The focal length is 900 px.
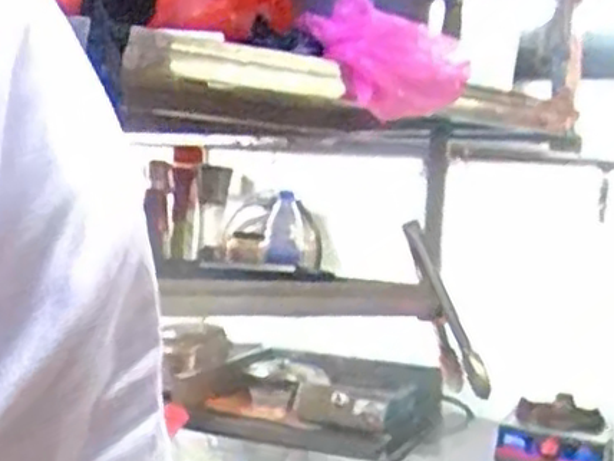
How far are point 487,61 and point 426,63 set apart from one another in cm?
23.5

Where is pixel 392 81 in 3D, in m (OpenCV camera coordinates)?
(0.110, -0.192, 1.163)

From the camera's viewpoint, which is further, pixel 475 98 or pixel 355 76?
pixel 475 98

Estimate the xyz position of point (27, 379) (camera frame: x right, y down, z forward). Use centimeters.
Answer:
(-6.8, 3.7, 21.9)

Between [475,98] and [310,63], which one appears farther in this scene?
[475,98]

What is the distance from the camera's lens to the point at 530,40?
133.5cm

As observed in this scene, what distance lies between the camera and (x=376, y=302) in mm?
1472

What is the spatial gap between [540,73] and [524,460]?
1205 mm

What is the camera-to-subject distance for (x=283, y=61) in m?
1.106

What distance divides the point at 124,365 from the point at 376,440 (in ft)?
7.041

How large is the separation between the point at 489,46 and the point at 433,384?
172.6 cm

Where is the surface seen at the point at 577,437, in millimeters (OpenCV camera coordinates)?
(668, 510, 2268)

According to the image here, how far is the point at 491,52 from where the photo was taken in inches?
53.89

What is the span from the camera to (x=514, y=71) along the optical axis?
4.320 ft

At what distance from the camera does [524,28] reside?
1353 mm

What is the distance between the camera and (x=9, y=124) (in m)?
0.215

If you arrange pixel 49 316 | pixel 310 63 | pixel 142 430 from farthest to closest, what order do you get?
pixel 310 63, pixel 142 430, pixel 49 316

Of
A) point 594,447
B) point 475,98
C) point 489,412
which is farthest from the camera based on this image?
point 489,412

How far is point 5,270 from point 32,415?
1.49 inches

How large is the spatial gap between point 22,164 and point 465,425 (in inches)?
104.25

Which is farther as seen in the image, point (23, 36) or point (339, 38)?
point (339, 38)

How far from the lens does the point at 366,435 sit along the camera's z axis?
2.363m

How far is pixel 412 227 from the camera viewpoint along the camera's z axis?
1392 mm
